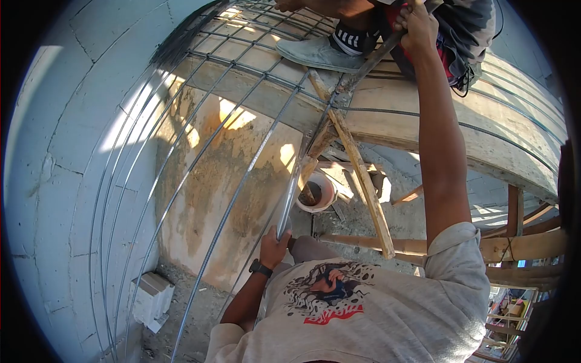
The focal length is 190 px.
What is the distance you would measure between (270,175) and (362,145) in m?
1.224

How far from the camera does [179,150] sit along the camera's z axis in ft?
2.399

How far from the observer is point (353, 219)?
152.9 cm

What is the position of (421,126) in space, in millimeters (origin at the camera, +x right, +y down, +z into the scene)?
(234, -106, 260)

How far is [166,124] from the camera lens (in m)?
0.677

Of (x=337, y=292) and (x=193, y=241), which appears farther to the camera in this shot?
(x=193, y=241)

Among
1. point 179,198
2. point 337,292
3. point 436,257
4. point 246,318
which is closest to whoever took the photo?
point 436,257

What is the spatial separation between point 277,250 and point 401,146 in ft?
1.496

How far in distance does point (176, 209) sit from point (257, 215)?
48.4cm

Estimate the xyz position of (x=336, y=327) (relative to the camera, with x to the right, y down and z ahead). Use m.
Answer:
(0.061, 0.192, 0.190)

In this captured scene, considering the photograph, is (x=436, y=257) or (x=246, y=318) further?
(x=246, y=318)

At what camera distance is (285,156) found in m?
0.701

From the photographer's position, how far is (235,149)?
705 mm

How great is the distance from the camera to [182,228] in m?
0.945

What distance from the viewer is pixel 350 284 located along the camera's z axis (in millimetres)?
281

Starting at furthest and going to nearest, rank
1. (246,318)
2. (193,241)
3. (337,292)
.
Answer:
1. (193,241)
2. (246,318)
3. (337,292)

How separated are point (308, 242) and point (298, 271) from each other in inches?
15.60

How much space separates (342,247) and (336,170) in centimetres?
66.1

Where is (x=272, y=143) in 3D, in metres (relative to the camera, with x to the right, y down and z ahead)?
(-0.067, -0.155, 0.687)

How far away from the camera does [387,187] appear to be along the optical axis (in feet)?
4.661

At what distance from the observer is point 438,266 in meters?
0.177

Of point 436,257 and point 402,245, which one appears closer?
point 436,257

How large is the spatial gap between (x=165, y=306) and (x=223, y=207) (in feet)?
3.739
